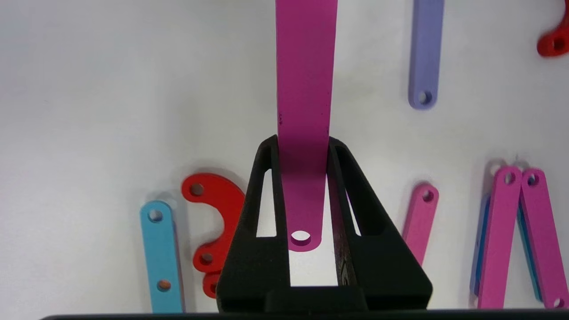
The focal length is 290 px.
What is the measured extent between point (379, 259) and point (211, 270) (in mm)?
160

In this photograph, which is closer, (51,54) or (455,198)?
(51,54)

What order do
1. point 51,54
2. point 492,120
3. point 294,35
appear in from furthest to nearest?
point 492,120 > point 51,54 > point 294,35

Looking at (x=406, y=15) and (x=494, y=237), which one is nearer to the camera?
(x=406, y=15)

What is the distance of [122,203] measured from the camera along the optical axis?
19.5cm

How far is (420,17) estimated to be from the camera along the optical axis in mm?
191

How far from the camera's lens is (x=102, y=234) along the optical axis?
0.197 meters

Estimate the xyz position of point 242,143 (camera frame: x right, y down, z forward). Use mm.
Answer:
(-27, -10, 198)

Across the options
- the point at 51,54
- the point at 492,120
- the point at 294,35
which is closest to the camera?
the point at 294,35

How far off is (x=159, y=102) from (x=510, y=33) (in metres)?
0.253

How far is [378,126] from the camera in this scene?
206mm

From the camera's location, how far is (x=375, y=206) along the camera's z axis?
88 mm

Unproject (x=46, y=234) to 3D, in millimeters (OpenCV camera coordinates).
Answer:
(-160, 52, 193)

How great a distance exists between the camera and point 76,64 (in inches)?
7.10

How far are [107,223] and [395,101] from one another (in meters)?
0.219

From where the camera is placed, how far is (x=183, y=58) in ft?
0.611

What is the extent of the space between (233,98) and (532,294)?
29.7 centimetres

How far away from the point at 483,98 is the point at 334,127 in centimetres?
11.6

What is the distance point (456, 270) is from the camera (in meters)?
0.232

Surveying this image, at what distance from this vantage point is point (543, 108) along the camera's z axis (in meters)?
0.217

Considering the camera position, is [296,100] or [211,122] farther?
[211,122]

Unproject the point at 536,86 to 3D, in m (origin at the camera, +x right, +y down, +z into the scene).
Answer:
(0.192, -0.054, 0.214)

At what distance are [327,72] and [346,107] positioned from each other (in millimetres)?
101
